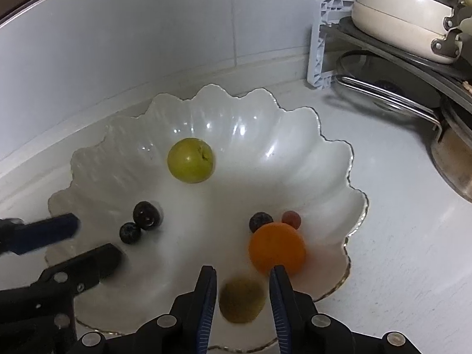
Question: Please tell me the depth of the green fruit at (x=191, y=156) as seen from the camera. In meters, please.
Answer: I'd estimate 0.24 m.

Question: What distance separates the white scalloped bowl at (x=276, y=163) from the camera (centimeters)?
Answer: Depth: 27 cm.

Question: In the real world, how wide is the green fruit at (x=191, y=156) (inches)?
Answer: Around 2 in, I'd say.

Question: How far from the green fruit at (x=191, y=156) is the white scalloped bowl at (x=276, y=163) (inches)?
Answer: Around 4 in.

